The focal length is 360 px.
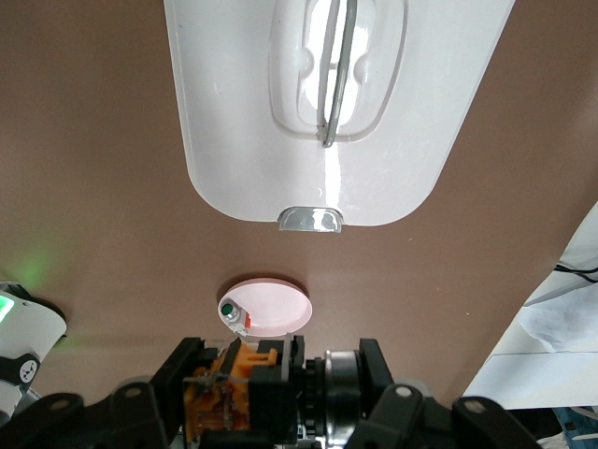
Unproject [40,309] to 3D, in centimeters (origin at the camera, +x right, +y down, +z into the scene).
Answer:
(-48.9, 15.1, 67.1)

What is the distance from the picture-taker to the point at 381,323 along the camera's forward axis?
79.0 centimetres

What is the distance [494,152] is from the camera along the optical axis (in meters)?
0.50

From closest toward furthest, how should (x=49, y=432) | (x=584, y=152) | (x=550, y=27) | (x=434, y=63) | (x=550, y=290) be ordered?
(x=49, y=432) → (x=434, y=63) → (x=550, y=27) → (x=584, y=152) → (x=550, y=290)

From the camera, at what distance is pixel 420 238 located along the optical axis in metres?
0.61

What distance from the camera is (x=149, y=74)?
1.336 feet

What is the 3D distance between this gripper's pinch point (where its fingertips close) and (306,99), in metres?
0.20

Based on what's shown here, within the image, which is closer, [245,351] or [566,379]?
[245,351]

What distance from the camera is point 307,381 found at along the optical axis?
0.13 metres

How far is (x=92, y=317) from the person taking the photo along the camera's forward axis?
2.369ft

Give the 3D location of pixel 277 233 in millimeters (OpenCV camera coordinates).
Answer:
(-39, 8, 586)

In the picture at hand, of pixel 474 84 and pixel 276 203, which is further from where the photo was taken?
pixel 276 203

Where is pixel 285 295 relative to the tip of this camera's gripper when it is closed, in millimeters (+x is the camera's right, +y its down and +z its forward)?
(-21, 63, 519)

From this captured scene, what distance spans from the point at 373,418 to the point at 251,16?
24.9 centimetres

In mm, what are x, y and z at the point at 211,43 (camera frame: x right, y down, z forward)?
(-63, -129, 252)

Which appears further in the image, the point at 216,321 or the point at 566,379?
the point at 566,379

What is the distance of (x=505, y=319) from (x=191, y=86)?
0.82 metres

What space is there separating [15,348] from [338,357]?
72.2 centimetres

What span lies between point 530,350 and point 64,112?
3.594 feet

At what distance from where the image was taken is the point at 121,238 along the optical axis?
57.6 centimetres

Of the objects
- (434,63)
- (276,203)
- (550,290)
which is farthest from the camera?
(550,290)

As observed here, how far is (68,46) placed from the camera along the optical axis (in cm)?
38.4

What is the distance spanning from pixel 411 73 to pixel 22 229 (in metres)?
0.60

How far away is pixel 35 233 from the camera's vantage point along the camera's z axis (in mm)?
562

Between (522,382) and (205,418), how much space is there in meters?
1.21

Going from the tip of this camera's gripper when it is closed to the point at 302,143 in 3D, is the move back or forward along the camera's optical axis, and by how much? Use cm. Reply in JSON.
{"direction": "forward", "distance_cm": 14.6}

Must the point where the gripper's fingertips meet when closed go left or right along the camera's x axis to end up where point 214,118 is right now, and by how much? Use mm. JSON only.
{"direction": "left", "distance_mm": 60}
